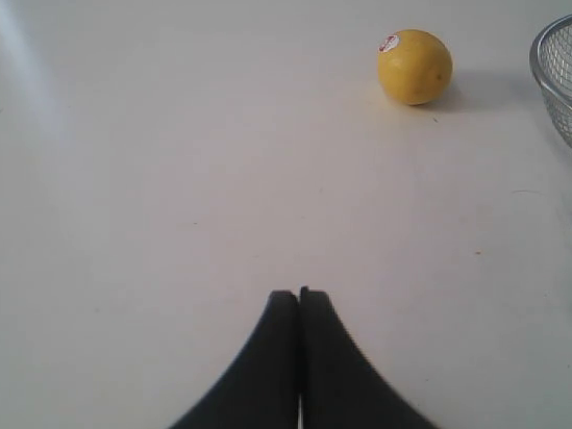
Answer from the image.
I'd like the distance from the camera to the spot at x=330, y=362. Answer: 8.6 centimeters.
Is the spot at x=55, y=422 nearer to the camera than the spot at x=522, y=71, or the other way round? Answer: The spot at x=55, y=422.
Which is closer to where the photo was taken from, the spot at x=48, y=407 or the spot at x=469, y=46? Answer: The spot at x=48, y=407.
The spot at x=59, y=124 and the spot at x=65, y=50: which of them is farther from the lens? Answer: The spot at x=65, y=50.
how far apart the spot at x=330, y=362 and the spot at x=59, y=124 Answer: 38.3 centimeters.
